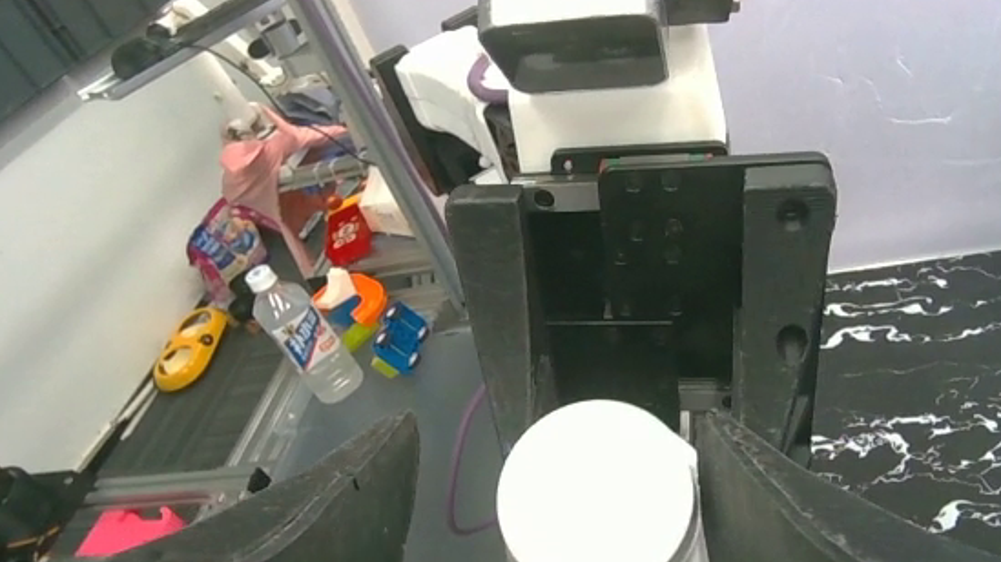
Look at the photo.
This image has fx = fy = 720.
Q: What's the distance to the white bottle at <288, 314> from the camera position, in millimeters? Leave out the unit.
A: 840
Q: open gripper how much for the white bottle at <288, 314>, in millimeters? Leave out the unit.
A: 59
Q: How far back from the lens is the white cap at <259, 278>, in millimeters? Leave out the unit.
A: 827
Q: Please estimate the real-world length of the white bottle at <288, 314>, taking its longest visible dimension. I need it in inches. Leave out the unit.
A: 7.7
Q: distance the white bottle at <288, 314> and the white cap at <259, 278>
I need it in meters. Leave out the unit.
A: 0.053
